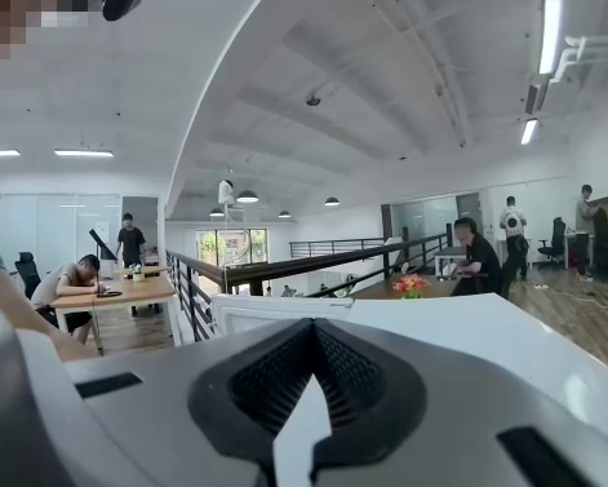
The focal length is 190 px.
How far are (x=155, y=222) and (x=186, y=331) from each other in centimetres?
355.7

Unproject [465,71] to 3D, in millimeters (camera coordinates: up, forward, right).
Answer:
(2608, 1766, 2465)

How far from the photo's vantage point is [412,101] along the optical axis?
288.3 centimetres

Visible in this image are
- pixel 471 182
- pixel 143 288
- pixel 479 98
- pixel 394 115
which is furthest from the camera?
pixel 471 182

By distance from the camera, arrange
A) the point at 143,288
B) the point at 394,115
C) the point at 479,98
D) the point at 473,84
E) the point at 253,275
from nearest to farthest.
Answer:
1. the point at 253,275
2. the point at 143,288
3. the point at 473,84
4. the point at 479,98
5. the point at 394,115

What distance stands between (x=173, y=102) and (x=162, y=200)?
97.73 inches

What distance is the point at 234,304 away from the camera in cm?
45.0

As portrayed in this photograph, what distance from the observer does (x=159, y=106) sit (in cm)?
270.6

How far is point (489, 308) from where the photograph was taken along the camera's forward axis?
0.226m

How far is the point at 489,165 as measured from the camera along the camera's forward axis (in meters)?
3.703

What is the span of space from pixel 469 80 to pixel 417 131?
2.038 metres

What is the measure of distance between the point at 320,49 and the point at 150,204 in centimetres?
502.9

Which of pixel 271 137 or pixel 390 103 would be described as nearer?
pixel 390 103

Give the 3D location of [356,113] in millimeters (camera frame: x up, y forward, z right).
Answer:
(2753, 3521, 1101)

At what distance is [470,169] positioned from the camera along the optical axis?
4.190 meters

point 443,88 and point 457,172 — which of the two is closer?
point 443,88

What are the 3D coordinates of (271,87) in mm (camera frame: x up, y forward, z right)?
(2681, 2770, -596)

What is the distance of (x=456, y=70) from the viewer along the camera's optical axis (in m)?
1.801

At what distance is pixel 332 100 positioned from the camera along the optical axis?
10.307 feet

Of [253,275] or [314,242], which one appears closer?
[253,275]

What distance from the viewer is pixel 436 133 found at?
3927 millimetres

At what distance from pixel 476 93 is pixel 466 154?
2550 millimetres

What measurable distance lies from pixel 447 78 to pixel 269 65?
275.9cm
